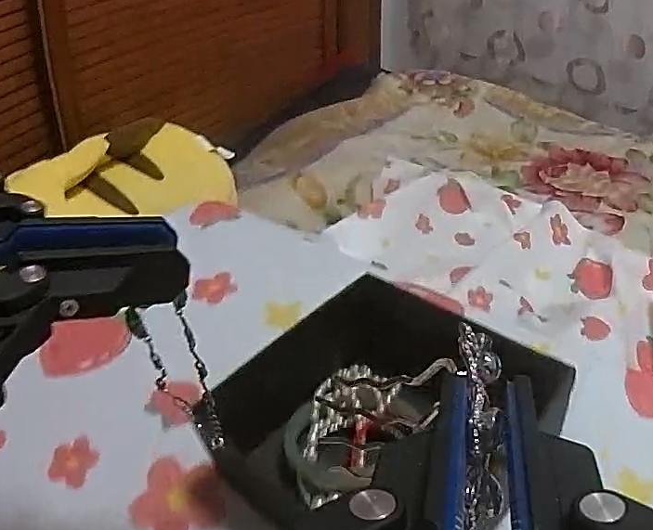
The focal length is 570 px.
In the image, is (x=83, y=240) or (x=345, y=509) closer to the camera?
(x=345, y=509)

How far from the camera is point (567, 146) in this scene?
3.888ft

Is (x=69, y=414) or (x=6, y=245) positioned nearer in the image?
(x=6, y=245)

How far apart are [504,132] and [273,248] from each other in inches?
37.60

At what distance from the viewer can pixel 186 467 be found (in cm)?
29.2

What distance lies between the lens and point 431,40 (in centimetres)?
221.2

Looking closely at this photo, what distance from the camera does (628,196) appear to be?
999 millimetres

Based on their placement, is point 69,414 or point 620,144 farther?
point 620,144

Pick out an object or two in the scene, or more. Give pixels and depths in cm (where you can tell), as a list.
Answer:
- black jewelry box (267, 381): 28.2 cm
- silver hair comb (478, 370)

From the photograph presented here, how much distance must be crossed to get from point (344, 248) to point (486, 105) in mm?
694

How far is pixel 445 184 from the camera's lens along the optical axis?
951 millimetres

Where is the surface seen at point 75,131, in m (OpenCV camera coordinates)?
(-0.443, -0.217, 0.899)

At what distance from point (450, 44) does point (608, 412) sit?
84.55 inches

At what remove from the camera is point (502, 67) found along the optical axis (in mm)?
2066

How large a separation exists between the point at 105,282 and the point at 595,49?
206.6cm

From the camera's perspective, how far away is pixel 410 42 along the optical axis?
228.5 cm

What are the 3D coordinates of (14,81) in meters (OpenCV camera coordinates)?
(-0.537, -0.285, 0.811)

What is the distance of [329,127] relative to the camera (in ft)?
3.857
